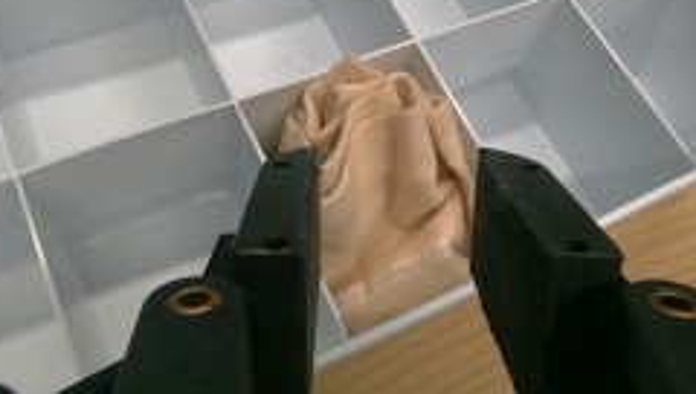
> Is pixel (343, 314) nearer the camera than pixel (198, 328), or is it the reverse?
pixel (198, 328)
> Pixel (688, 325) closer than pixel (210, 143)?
Yes
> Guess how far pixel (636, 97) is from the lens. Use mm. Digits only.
205
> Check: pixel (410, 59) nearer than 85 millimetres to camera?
No
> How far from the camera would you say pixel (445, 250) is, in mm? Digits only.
194
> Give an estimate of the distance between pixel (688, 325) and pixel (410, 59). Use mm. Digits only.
149
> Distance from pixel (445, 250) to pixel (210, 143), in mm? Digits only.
79
